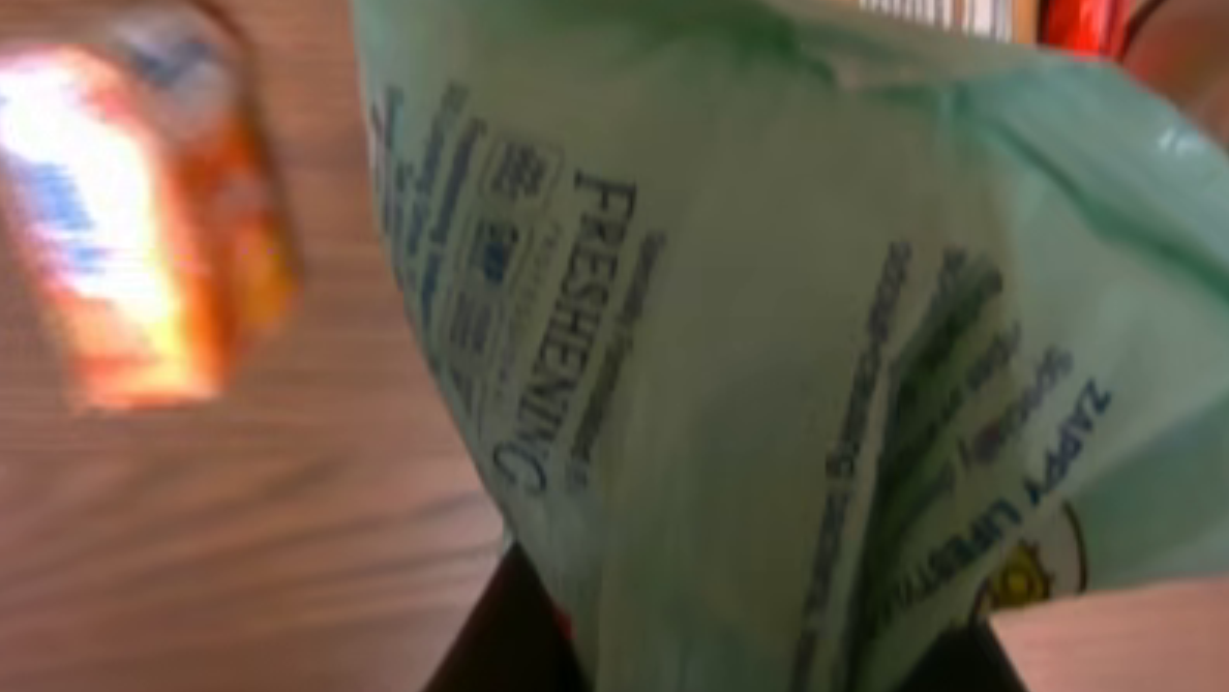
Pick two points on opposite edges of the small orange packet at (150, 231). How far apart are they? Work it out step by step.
Actual size ≈ 7.5 cm
Opposite edges: (91, 30), (201, 402)
Apparent size = sqrt((201 - 91)^2 + (402 - 30)^2) = 388 px
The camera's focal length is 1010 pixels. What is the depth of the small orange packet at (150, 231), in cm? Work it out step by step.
Distance = focal length * actual size / apparent size = 1010 * 7.5 / 388 = 19.5 cm
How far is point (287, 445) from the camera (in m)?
0.27
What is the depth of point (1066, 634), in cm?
28.5
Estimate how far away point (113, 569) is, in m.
0.29
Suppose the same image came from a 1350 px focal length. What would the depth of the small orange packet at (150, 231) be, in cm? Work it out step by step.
Distance = focal length * actual size / apparent size = 1350 * 7.5 / 388 = 26.1 cm
